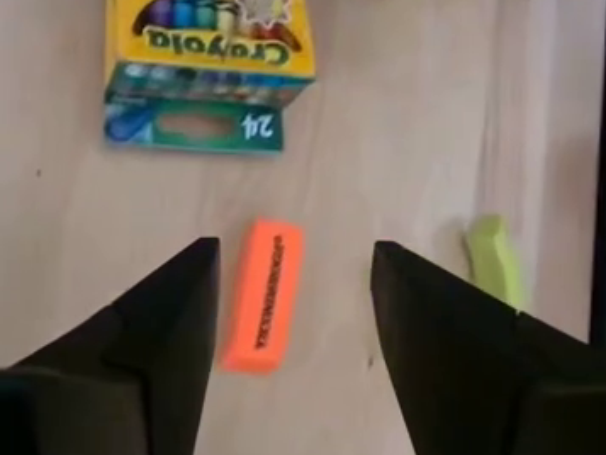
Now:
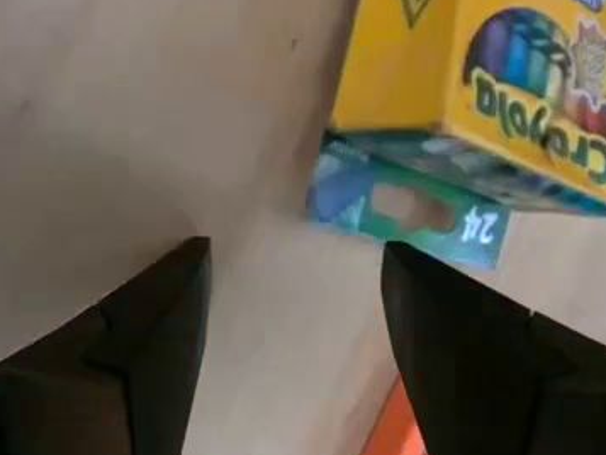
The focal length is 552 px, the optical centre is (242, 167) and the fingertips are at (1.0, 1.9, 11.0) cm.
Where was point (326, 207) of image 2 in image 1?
[120, 133]
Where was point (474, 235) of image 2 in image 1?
[255, 132]
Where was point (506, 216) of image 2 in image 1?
[279, 114]
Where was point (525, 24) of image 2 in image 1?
out of view
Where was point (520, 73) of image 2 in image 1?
[190, 21]
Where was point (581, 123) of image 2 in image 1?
[257, 36]
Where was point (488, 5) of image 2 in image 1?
out of view
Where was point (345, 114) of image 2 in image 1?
[108, 77]
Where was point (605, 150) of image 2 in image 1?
[279, 46]
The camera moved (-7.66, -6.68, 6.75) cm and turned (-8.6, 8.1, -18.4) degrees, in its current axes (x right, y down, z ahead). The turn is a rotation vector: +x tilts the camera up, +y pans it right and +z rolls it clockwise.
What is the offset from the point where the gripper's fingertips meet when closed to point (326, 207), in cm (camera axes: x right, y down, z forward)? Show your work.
In image 1: (120, 133)
Lens distortion: small
Corrected for the turn = (120, 133) rotated by (8.6, -8.1, 18.4) degrees = (64, -6)
Shift in x = 64 − 326 = -262 px
Pixels from centre = 64 − 242 = -178 px
Depth = (focal length × move right − pixels from centre × move ahead) / shift = (552 × (-7.66) − (-178) × 6.75) / (-262) = (-4228.32 − (-1201.5)) / (-262) = -3026.82 / (-262) = 11.6 cm
Right of the camera = (x − centre x) × depth / focal length = (326 − 242) × 11.6 / 552 = 1.8 cm
Down from the camera = (y − centre y) × depth / focal length = (207 − 167) × 11.6 / 552 = 0.8 cm
Offset = (right, down, depth) − fingertips = (1.8, 0.8, 11.6) − (1.0, 1.9, 11.0) = (0.8, -1.1, 0.6) cm
Between the fingers? maybe
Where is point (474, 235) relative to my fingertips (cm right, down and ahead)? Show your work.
In image 1: (255, 132)
Lens distortion: small
Corrected for the turn = (255, 132) rotated by (8.6, -8.1, 18.4) degrees = (202, 42)
Shift in x = 202 − 474 = -272 px
Pixels from centre = 202 − 242 = -40 px
Depth = (focal length × move right − pixels from centre × move ahead) / shift = (552 × (-7.66) − (-40) × 6.75) / (-272) = (-4228.32 − (-270)) / (-272) = -3958.32 / (-272) = 14.6 cm
Right of the camera = (x − centre x) × depth / focal length = (474 − 242) × 14.6 / 552 = 6.1 cm
Down from the camera = (y − centre y) × depth / focal length = (235 − 167) × 14.6 / 552 = 1.8 cm
Offset = (right, down, depth) − fingertips = (6.1, 1.8, 14.6) − (1.0, 1.9, 11.0) = (5.1, -0.1, 3.6) cm
Between the fingers? no
